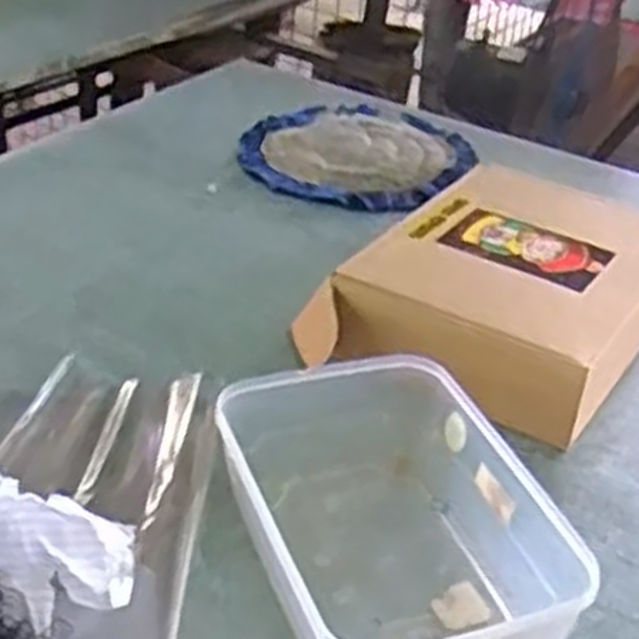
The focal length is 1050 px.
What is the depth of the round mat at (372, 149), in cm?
119.1
